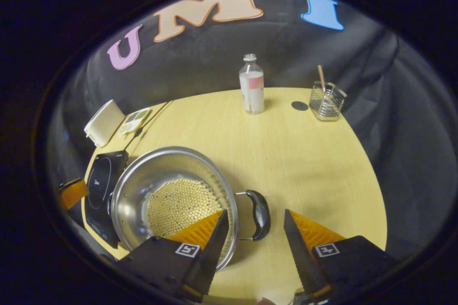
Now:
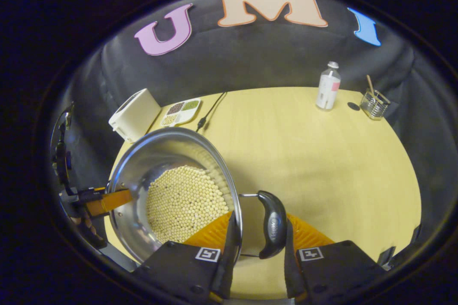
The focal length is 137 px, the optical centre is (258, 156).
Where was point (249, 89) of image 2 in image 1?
[191, 96]
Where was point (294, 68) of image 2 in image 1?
[230, 70]
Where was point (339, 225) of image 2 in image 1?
hidden
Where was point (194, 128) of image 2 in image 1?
[136, 136]
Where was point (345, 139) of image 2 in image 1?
[262, 145]
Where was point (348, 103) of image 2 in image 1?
[293, 103]
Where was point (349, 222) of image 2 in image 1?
hidden
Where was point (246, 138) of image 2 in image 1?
[162, 145]
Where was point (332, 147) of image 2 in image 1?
[237, 154]
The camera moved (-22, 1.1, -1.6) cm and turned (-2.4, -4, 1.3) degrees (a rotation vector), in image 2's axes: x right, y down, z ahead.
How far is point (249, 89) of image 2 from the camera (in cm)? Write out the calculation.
In image 1: (191, 96)
Lens distortion: too large to triangulate
Estimated depth ≈ 50.3 cm
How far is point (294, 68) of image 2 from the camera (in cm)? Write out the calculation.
In image 1: (230, 70)
Lens distortion: too large to triangulate
Estimated depth ≈ 40.8 cm
